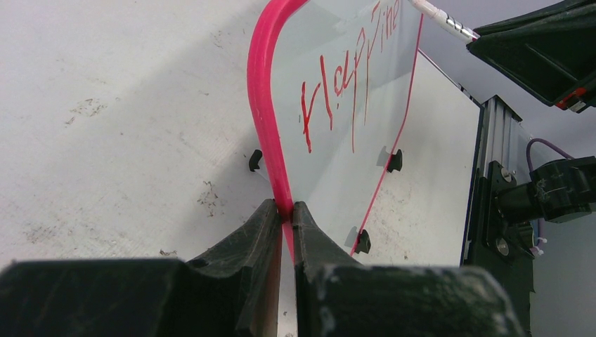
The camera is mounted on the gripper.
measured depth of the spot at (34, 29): 0.29 m
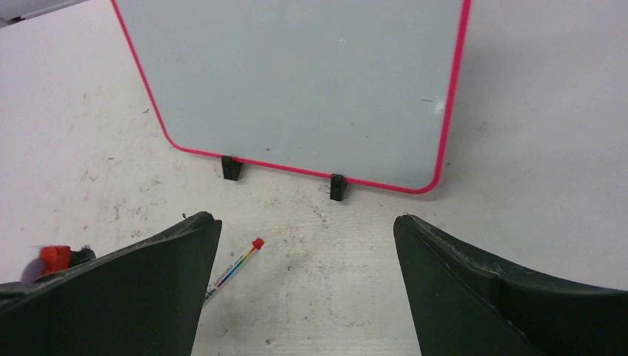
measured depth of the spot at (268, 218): 0.39 m
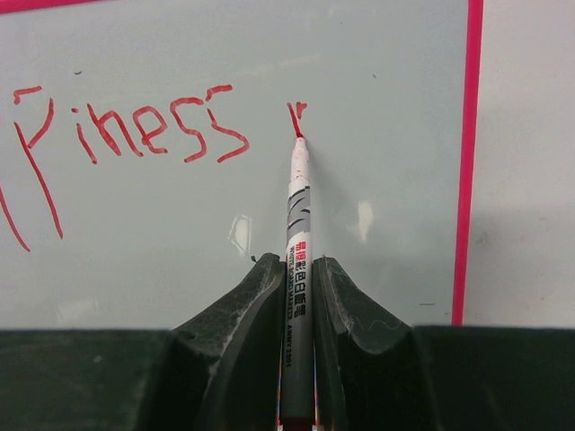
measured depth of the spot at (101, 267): 0.23 m
